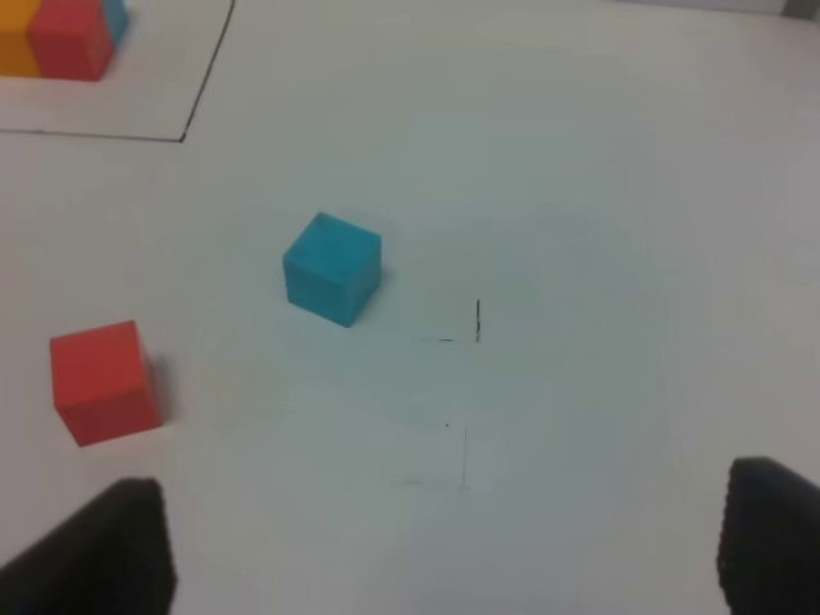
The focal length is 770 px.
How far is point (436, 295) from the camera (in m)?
0.457
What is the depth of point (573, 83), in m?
0.592
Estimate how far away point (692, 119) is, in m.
0.571
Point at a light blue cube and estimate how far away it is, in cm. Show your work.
Position in the image: (332, 268)
Edges: (313, 311), (353, 224)
Size in the image = sqrt((353 - 313)**2 + (311 - 224)**2) = 96 px
Physical size ~ 5.4 cm
Depth = focal length * physical size / size in the image = 770 * 5.4 / 96 = 43.3 cm
